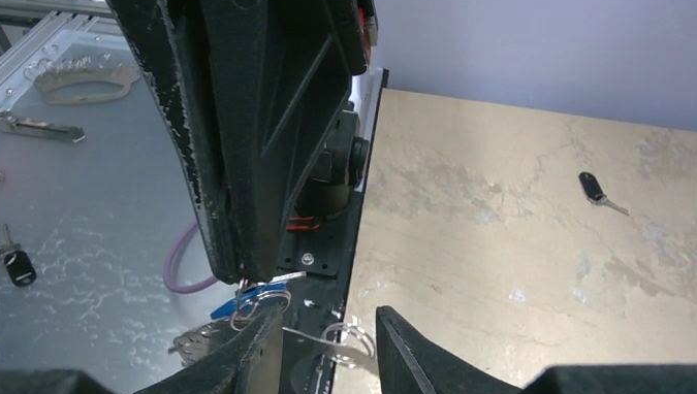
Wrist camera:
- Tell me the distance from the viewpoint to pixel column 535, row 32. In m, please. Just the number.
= 0.653
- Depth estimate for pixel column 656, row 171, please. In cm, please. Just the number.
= 63.0
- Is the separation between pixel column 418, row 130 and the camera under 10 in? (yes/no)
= No.
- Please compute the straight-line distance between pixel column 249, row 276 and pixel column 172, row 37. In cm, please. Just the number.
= 6.8
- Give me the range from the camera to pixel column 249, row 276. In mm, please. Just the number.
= 132
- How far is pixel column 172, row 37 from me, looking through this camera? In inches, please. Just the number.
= 4.4
